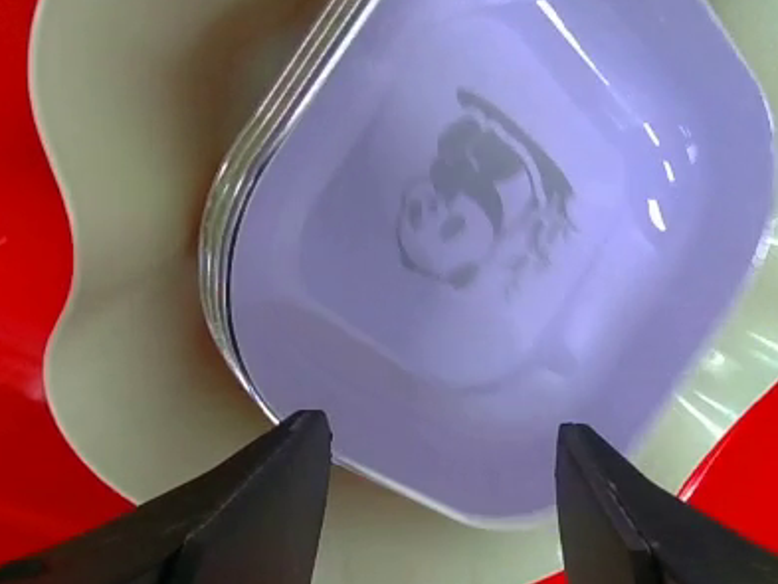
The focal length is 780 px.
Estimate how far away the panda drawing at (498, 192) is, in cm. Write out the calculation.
Actual span ≈ 4.8 cm
Endpoints: (449, 286), (528, 137)
Span in pixels = √((528 - 449)² + (286 - 137)²) = 169 px
Depth = focal length · actual span / span in pixels = 780 · 4.8 / 169 = 22.2 cm
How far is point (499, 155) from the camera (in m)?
0.218
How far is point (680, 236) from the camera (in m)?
0.235
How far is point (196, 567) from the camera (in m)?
0.083
